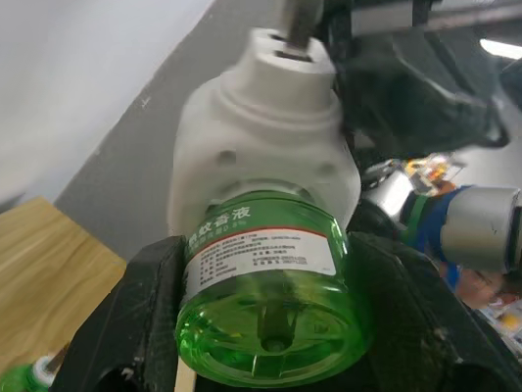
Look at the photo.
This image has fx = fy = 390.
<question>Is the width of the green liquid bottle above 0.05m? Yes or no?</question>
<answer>No</answer>
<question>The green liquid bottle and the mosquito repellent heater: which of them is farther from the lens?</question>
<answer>The mosquito repellent heater</answer>
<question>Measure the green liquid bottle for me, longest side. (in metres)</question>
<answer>About 0.047m</answer>
